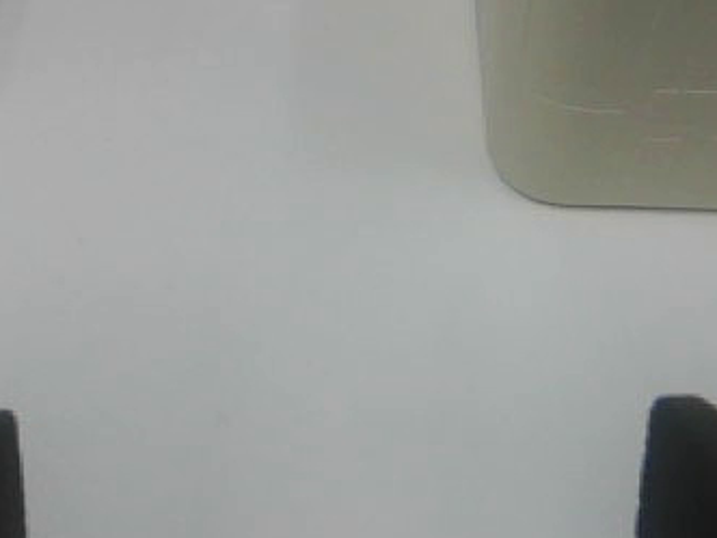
Operator: I'd like the distance from the camera to the surface at [679, 431]. In centimeters, please. Round it. Leave out the unit.
Robot: 11
Operator: Is the camera more than 100 cm away from the surface at [325, 135]?
Robot: no
Operator: The surface at [437, 128] and the surface at [579, 115]: which is further from the camera?
Robot: surface at [437, 128]
Operator: please estimate depth for the surface at [204, 46]
In centimeters, please. Round it. Leave out the unit.
Robot: 51
Operator: How far into the scene is the surface at [240, 515], counting from the camera, in centimeters? Round it. Leave out the unit.
Robot: 38
Operator: For this image, determine the depth of the surface at [575, 50]. In centimeters, please. Round it. Leave out the unit.
Robot: 38
Operator: Straight-line distance, the surface at [679, 431] to the surface at [579, 115], in centimeters? Round it. Leave out the unit.
Robot: 31
